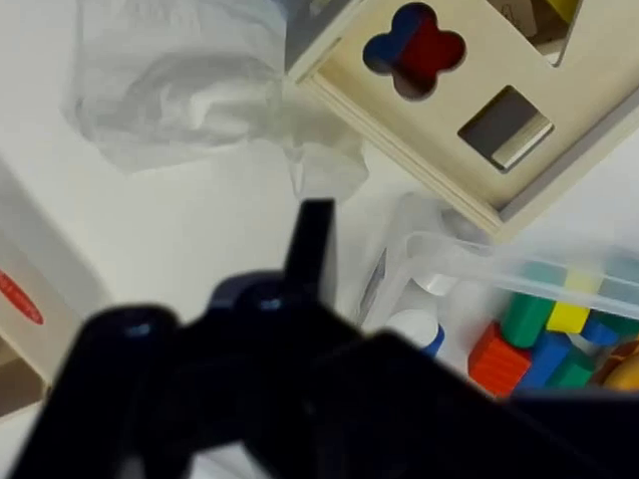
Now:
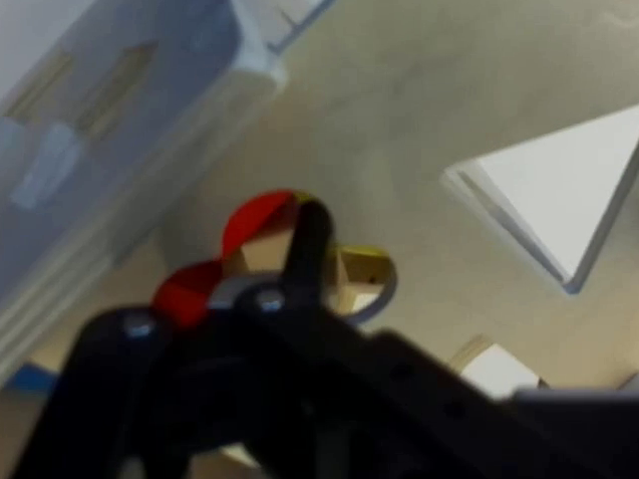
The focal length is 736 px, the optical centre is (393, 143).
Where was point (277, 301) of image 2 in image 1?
on the gripper
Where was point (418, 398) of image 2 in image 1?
on the gripper
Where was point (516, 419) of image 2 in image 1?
on the gripper
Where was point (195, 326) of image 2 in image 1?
on the gripper
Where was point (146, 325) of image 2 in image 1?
on the gripper
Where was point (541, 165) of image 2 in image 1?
out of view
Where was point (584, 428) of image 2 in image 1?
on the gripper
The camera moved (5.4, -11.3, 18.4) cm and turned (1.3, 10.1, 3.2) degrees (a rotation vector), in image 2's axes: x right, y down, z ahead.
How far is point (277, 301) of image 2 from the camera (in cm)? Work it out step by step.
Same point in image 1: it moves with the camera, so can't triangulate
Estimated depth: about 11.5 cm
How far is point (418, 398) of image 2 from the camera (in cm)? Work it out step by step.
Same point in image 1: it moves with the camera, so can't triangulate
Estimated depth: about 8.7 cm
